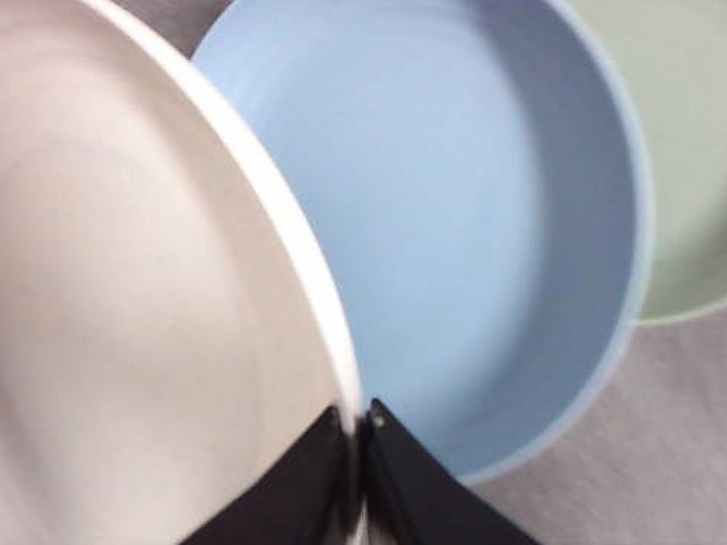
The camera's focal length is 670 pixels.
Operator: Would you say the cream plate seen at column 93, row 271 is behind the blue plate seen at column 464, row 197, depth-wise, from the camera's view? Return a boolean.
Robot: False
Operator: For this image, is the camera closer to the spot at pixel column 398, row 487 or not, when compared with the spot at pixel column 535, row 107? Return a boolean.
Robot: True
Operator: How far does the spot at pixel column 137, row 84 lie from the point of view of this shot?
Robot: About 14.2 cm
Operator: Work out how far the spot at pixel column 434, row 373 is from the camera's viewpoint.
Robot: About 26.7 cm
Operator: What's the camera depth reading for the spot at pixel column 356, row 326?
Robot: About 29.0 cm
Operator: For the log: distance between the cream plate seen at column 93, row 271 and the blue plate seen at column 464, row 197?
Robot: About 14.1 cm
